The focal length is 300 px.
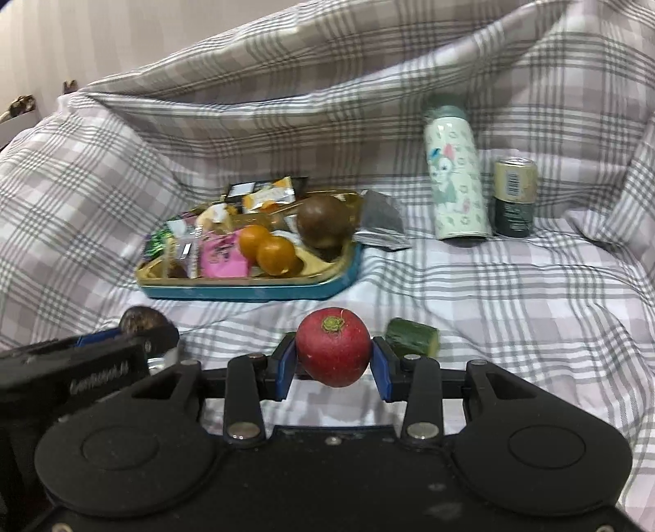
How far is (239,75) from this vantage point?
0.373m

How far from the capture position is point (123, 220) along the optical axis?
390mm

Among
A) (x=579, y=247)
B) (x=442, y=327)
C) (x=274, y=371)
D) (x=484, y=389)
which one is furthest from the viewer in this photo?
(x=579, y=247)

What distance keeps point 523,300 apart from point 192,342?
31.9 centimetres

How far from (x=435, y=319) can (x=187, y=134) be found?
1.471 ft

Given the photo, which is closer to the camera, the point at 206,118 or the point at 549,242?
the point at 549,242

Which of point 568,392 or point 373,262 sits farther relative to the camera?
point 373,262

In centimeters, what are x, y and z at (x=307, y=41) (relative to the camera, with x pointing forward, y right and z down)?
(30.7, -3.6, -28.6)

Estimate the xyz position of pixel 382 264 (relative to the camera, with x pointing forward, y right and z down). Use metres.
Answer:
(0.298, 0.046, -0.002)

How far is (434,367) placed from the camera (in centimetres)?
8.7

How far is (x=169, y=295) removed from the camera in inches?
13.28

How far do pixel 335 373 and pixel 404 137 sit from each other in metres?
0.371

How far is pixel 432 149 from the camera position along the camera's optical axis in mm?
335

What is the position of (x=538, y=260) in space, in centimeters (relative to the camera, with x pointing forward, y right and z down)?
(27.7, 21.8, -0.8)

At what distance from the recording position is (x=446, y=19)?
26.4cm

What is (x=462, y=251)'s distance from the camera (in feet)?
1.046

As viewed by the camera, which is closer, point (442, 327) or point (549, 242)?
point (442, 327)

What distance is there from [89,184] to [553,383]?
612 millimetres

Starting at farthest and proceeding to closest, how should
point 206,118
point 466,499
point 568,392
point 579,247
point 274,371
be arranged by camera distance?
point 206,118 → point 579,247 → point 568,392 → point 274,371 → point 466,499

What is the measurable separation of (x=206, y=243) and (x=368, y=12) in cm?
34.1

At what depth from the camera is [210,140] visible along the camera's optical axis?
0.426m

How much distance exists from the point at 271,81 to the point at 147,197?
27.2 cm

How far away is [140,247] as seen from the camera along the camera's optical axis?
0.403 m
